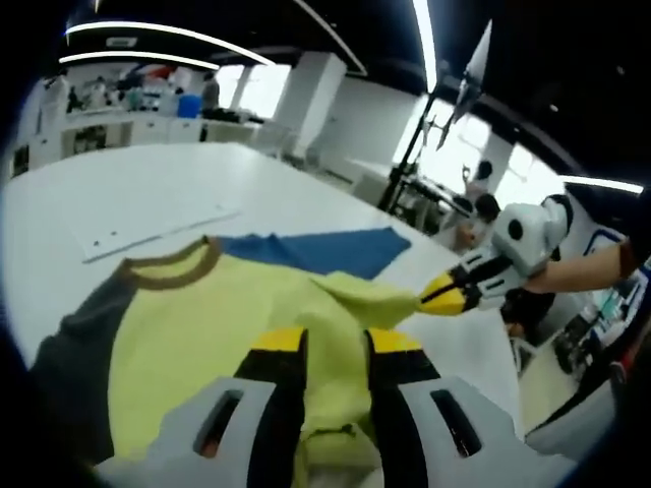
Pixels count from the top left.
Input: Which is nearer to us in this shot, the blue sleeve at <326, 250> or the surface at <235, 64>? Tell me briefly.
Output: The blue sleeve at <326, 250> is closest.
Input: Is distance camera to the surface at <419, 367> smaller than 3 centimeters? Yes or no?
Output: no
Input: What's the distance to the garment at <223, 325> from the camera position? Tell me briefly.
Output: It's about 16.1 centimeters away.
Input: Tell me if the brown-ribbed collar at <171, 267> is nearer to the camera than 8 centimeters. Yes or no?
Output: no
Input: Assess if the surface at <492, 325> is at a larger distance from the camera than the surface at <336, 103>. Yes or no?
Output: no
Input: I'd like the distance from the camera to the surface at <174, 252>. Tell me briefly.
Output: 20.8 centimeters or so.
